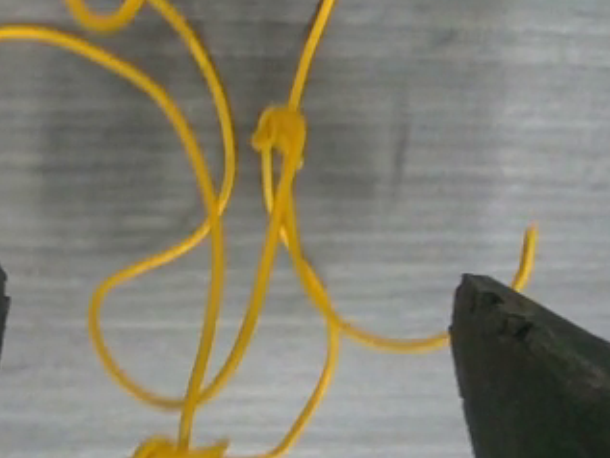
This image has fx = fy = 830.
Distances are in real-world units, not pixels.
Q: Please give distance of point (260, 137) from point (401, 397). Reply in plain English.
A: 7.5 centimeters or so.
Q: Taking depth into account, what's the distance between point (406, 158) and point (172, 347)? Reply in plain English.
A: Straight line: 6.7 centimeters.
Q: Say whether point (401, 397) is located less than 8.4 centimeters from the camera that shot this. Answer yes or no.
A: No
